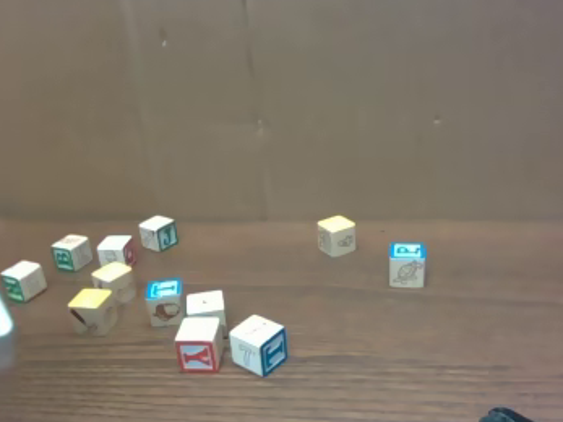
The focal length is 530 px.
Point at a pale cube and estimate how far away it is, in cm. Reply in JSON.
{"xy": [258, 333], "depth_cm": 39.1}
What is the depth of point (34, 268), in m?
0.542
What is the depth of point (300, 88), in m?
0.575
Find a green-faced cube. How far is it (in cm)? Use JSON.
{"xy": [72, 250], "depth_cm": 57.5}
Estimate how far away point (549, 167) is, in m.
0.540
